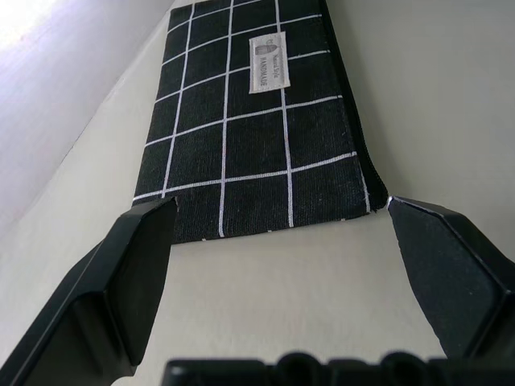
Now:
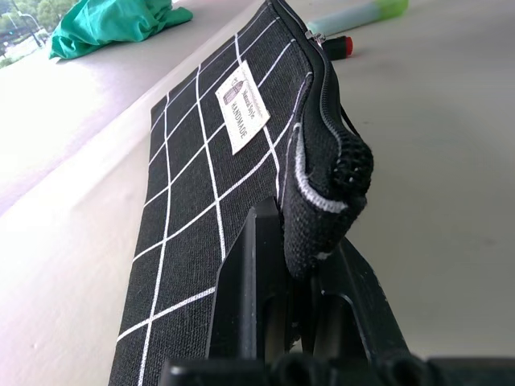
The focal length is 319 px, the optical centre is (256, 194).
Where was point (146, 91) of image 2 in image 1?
out of view
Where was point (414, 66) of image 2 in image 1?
out of view
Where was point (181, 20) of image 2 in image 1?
out of view
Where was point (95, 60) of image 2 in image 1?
out of view
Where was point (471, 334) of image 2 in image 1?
[504, 130]
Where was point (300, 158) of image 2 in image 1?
moved
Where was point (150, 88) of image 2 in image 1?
out of view
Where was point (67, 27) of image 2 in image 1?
out of view
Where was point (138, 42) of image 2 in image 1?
out of view
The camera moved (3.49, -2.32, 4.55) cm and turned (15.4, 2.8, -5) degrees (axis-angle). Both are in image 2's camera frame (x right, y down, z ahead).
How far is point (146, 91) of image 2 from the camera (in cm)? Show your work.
Same point in image 1: out of view, so can't triangulate
Depth by eye ≈ 29.4 cm
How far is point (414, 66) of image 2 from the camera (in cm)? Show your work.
Same point in image 1: out of view, so can't triangulate
Depth by eye ≈ 22.0 cm
